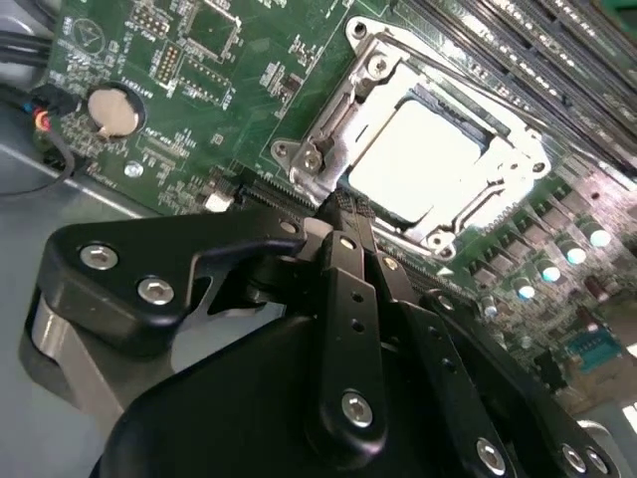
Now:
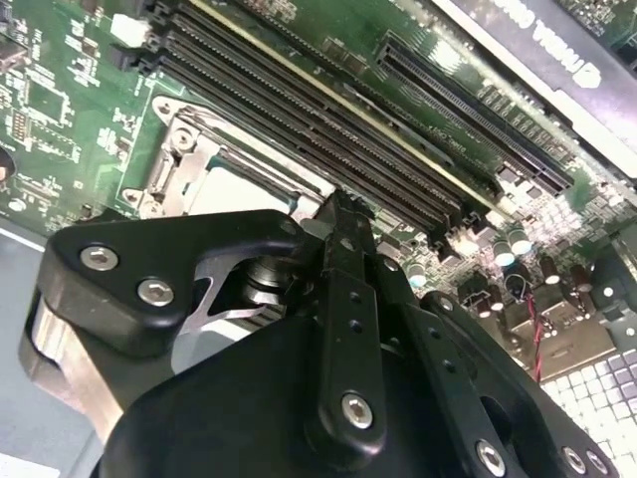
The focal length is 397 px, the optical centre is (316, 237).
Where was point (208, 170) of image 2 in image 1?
[397, 107]
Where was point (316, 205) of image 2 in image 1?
[509, 148]
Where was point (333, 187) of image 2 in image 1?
[526, 126]
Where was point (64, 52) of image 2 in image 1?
out of view
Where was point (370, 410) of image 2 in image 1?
on the gripper
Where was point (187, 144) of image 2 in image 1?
[382, 73]
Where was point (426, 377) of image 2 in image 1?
on the gripper
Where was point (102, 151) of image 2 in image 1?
[261, 93]
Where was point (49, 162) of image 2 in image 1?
[190, 111]
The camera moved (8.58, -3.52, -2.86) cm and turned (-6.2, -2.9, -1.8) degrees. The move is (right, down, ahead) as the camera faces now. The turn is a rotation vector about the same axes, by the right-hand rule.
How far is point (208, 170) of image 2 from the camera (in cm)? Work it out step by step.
Same point in image 1: (397, 107)
Lens distortion: small
Without the rotation = (397, 107) rotated by (6.2, 2.9, 1.8) degrees = (427, 59)
Parallax in x = 427 - 208 = 219 px
Pixels from centre = 427 - 316 = 111 px
Depth = (focal length * move right - pixels from centre * move ahead) / parallax = (397 * 8.58 - 111 * (-2.86)) / 219 = (3406.26 - (-317.46)) / 219 = 3723.72 / 219 = 17.0 cm
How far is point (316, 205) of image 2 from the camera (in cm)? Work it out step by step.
Same point in image 1: (509, 148)
Lens distortion: small
Without the rotation = (509, 148) rotated by (6.2, 2.9, 1.8) degrees = (545, 105)
Parallax in x = 545 - 316 = 229 px
Pixels from centre = 545 - 316 = 229 px
Depth = (focal length * move right - pixels from centre * move ahead) / parallax = (397 * 8.58 - 229 * (-2.86)) / 229 = (3406.26 - (-654.94)) / 229 = 4061.2 / 229 = 17.7 cm
